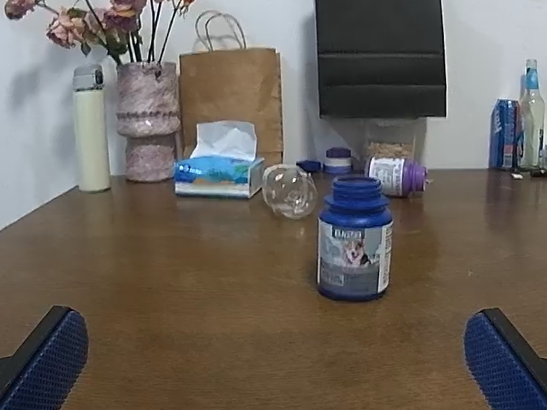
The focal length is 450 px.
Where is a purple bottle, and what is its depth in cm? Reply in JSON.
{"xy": [400, 175], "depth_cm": 69.8}
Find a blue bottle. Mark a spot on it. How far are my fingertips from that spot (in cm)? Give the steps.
Where the fingertips would meet: pixel (273, 296), depth ≈ 13.1 cm
Blue bottle: pixel (356, 220), depth ≈ 35.2 cm
Forward = object depth - fingertip depth = 35.2 - 13.1 = 22.1 cm
Right of the fingertips ≈ 6.6 cm
Down from the fingertips ≈ -0.2 cm
Distance = √(forward² + right² + down²) = √(22.1² + 6.6² + (-0.2)²) = 23.1 cm
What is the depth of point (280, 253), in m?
0.481
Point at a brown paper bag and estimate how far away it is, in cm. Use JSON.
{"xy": [234, 83], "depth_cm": 88.6}
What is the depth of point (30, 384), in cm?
7.5
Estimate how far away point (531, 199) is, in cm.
67.5
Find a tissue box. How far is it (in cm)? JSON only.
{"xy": [195, 175], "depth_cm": 72.8}
